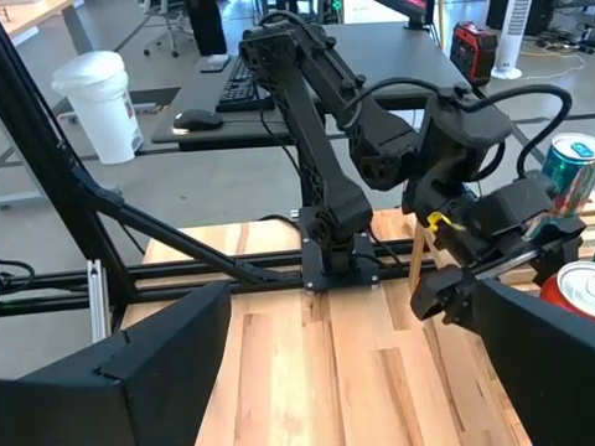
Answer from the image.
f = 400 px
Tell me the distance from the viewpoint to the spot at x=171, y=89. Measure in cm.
~339.2 cm.
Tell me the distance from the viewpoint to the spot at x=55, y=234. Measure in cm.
~210.6 cm.
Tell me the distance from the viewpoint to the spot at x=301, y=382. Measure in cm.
~54.5 cm.
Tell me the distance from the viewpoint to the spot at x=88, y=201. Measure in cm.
~54.2 cm.
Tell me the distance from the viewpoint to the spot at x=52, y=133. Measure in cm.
~49.5 cm.
